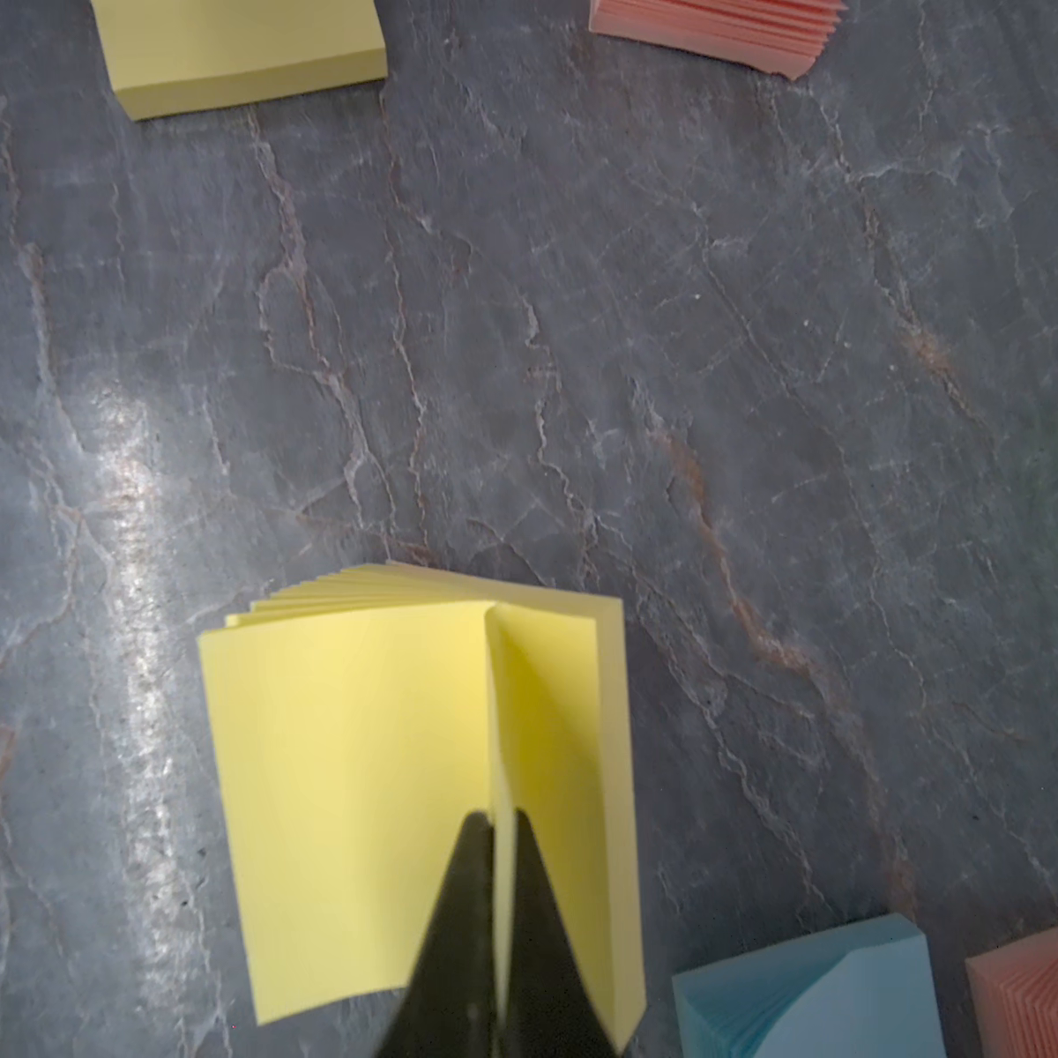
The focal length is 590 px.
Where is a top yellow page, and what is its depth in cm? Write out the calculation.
Pixel: (192, 53)
Edges: (106, 59), (384, 59)
Apparent span = 384 - 106 = 278 px
True span ≈ 7.6 cm
Distance = focal length × true span / apparent span = 590 × 7.6 / 278 = 16.1 cm
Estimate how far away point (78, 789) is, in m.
0.157
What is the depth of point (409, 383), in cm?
17.9
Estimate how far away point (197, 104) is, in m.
0.173
